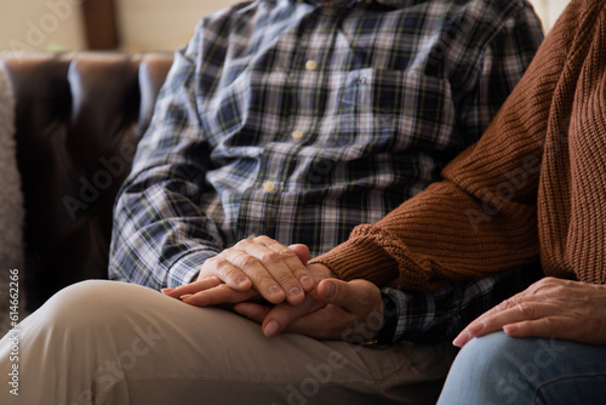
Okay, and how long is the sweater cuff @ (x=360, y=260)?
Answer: roughly 0.08 m
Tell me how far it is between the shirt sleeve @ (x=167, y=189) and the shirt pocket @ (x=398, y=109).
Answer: roughly 0.28 m
